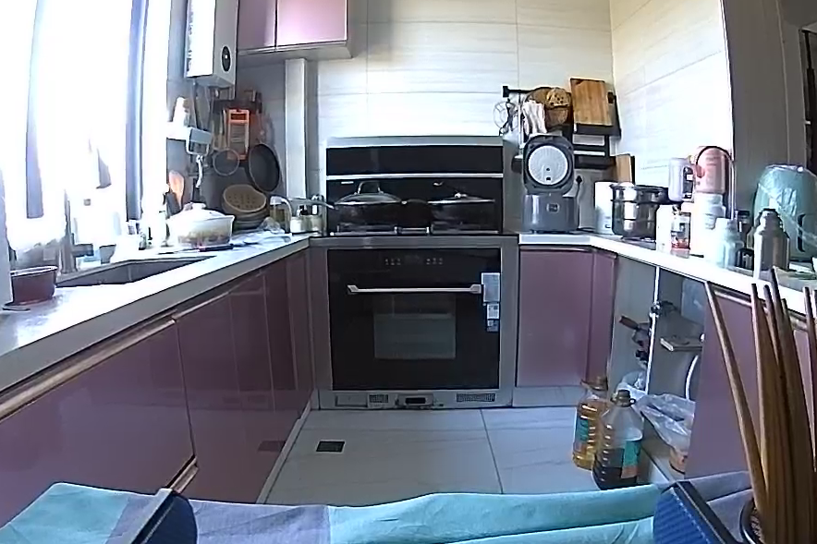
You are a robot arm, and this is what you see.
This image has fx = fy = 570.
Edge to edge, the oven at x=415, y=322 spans 0.89 m.
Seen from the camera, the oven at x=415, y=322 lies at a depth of 2.52 m.
